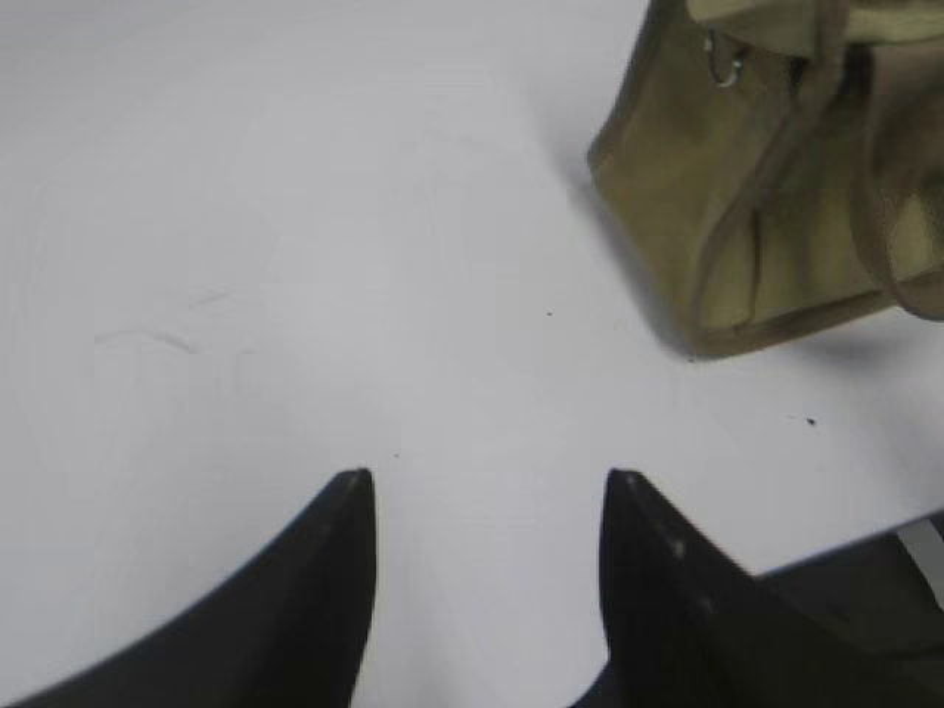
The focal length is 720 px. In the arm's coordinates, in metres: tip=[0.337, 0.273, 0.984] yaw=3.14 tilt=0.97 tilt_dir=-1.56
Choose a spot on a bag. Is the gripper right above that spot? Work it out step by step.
Bag: pixel (767, 193)
Going straight down, the gripper lands: below the image
Gap right in the image ≈ 0.128 m
Gap up in the image ≈ 0.200 m
Image right, in the arm's axes = (cos(yaw), sin(yaw)) = (cos(3.14), sin(3.14)) = (-1.000, 0.002)
Image up, in the arm's axes = (-sin(yaw), cos(yaw)) = (-0.002, -1.000)
Move = gap right · image right + gap up · image up = 0.128 · (-1.000, 0.002) + 0.200 · (-0.002, -1.000) = (-0.128, -0.200) m
Target = tip + move = (0.337, 0.273) + (-0.128, -0.200) = (0.209, 0.073) m
Length of the move = √((-0.128)² + (-0.200)²) = 0.237 m
Lined up (within 0.02 m)? 0.237 ≥ 0.02, so no
